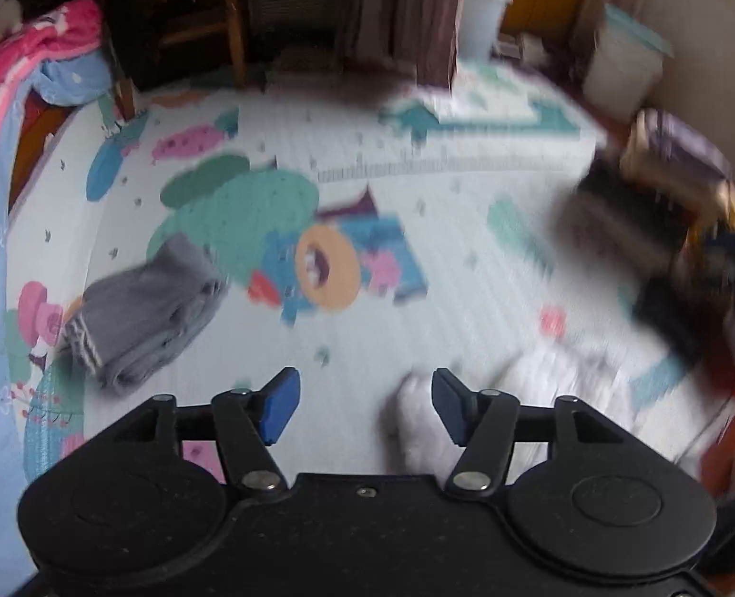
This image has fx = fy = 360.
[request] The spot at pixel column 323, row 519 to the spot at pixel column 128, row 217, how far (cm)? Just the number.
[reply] 75.2
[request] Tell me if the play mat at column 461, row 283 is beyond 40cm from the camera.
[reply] Yep
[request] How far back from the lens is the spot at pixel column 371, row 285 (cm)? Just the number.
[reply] 54.8
